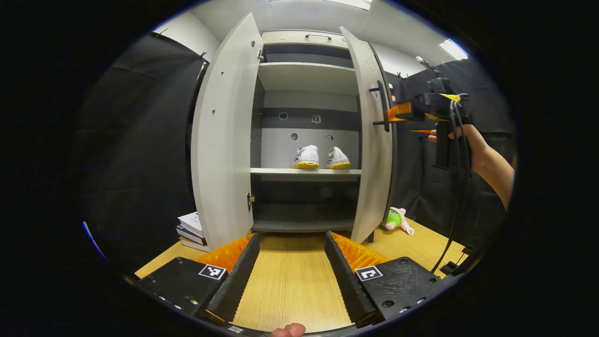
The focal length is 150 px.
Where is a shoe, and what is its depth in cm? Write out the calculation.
Position in the image: (306, 157)
Endpoints: (295, 157), (318, 157)
Size in pixels = 318 - 295 = 23 px
Actual size ≈ 6.9 cm
Distance = focal length · actual size / size in pixels = 150 · 6.9 / 23 = 45.0 cm
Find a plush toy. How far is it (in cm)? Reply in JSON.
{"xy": [396, 219], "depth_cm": 52.5}
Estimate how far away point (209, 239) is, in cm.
20.1
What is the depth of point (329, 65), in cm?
40.0
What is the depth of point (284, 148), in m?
0.689
